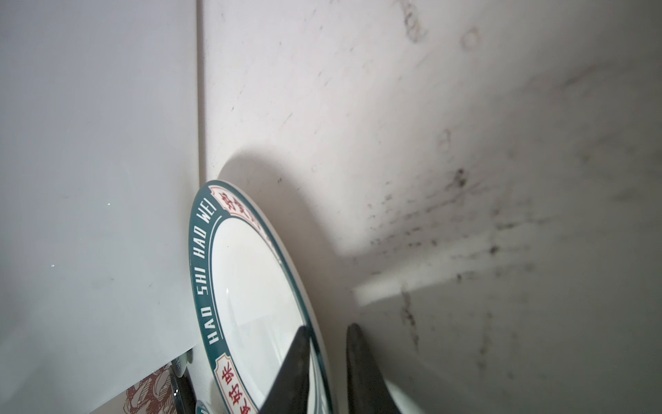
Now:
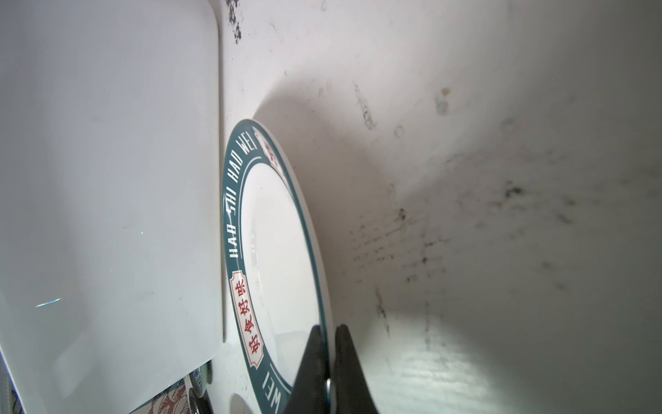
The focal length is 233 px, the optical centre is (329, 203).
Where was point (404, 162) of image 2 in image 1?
[475, 92]
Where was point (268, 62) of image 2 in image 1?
out of view
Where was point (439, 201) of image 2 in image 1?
[538, 156]
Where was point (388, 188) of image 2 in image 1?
[439, 137]
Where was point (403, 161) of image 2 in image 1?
[472, 91]
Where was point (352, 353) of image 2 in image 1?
on the gripper
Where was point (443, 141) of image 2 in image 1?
[567, 45]
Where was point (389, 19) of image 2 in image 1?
out of view
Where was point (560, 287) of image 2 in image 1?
out of view
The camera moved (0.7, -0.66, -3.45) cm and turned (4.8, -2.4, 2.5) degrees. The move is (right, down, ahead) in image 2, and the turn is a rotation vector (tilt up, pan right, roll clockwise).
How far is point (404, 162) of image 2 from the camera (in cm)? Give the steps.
Match in image 1: (475, 92)
Lens distortion: small
Corrected for the turn = (475, 92) rotated by (-4.8, 2.4, -2.5) degrees = (479, 106)
Parallax in x = 479 - 404 = 75 px
Pixels from centre = 479 - 329 = 150 px
Depth = (focal length * move right - pixels from centre * move ahead) / parallax = (233 * 0.7 - 150 * (-3.45)) / 75 = (163.1 - (-517.5)) / 75 = 680.6 / 75 = 9.1 cm
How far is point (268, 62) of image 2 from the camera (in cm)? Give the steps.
Match in image 1: out of view, so can't triangulate
Estimated depth ~ 15.3 cm
